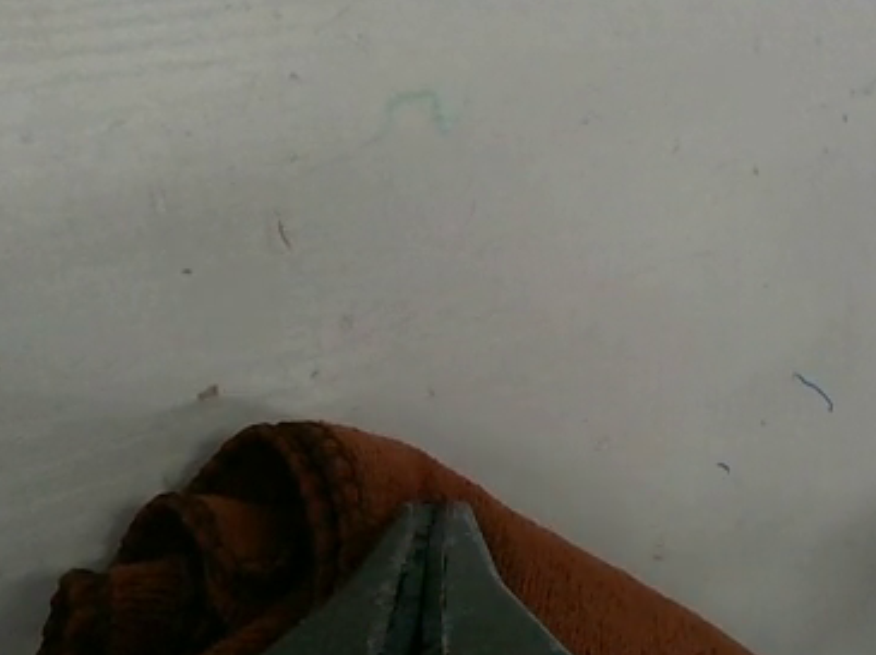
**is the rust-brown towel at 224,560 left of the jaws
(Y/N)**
Y

